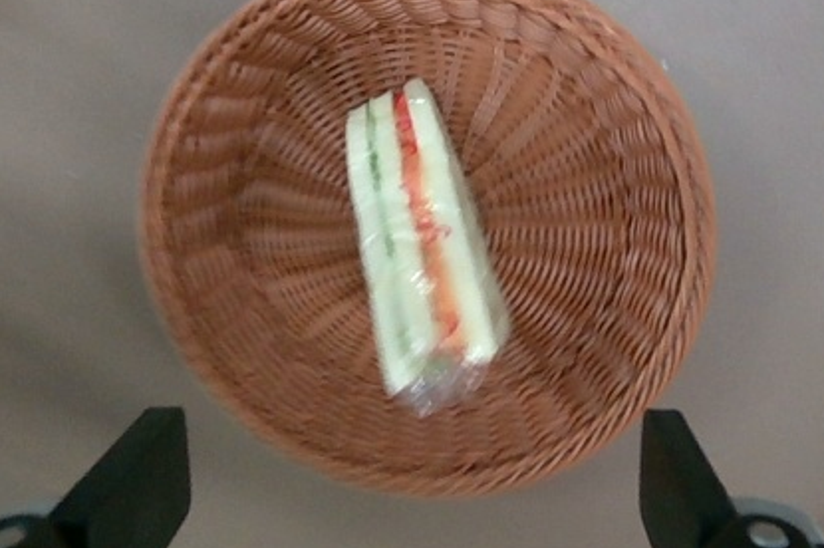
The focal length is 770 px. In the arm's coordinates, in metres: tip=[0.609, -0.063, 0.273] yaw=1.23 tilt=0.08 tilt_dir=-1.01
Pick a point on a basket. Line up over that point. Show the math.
Basket: at (237, 284)
Where the gripper would land: (475, 161)
Error right in the picture ≈ -0.137 m
Error up in the picture ≈ -0.072 m
Picture right, in the arm's axes = (cos(yaw), sin(yaw)) = (cos(1.23), sin(1.23)) = (0.334, 0.942)
Picture up, in the arm's axes = (-sin(yaw), cos(yaw)) = (-0.942, 0.334)
Move = error right × picture right + error up × picture up = -0.137 × (0.334, 0.942) + (-0.072) × (-0.942, 0.334) = (0.022, -0.153) m
Goal = tip + move = (0.609, -0.063) + (0.022, -0.153) = (0.631, -0.216) m
Distance to move = √(0.022² + (-0.153)²) = 0.155 m
Lined up before the move (within 0.02 m)? 0.155 ≥ 0.02, so no
